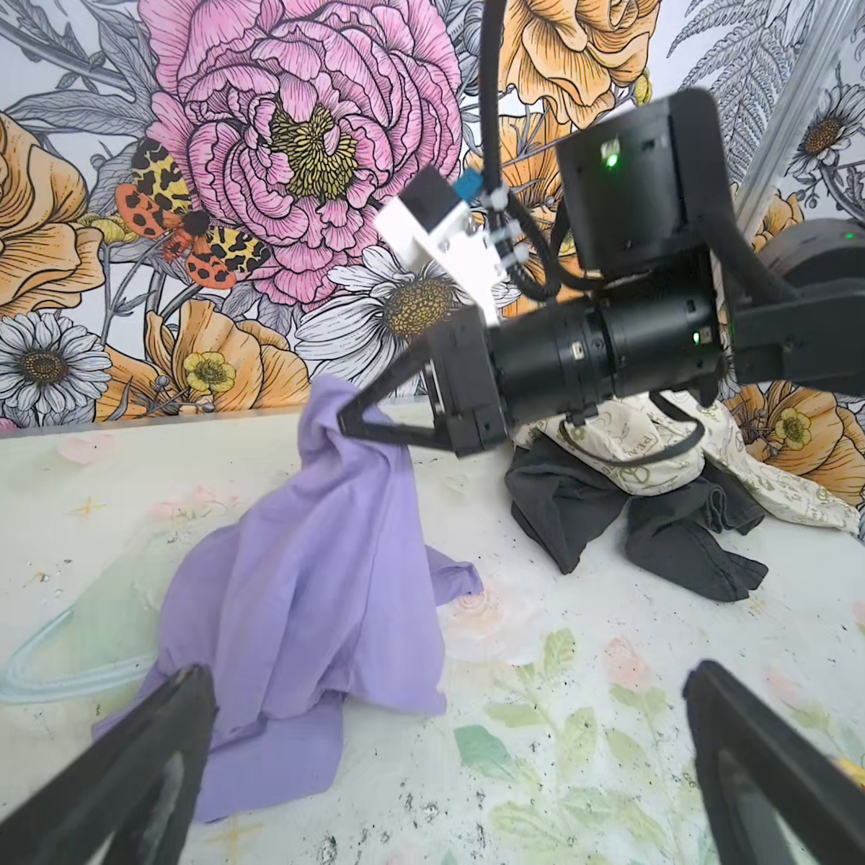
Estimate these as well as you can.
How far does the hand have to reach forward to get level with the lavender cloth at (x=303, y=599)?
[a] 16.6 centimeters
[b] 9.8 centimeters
a
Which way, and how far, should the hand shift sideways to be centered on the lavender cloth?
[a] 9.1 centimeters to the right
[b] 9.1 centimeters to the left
b
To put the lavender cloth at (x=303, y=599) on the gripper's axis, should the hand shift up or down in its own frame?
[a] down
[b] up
a
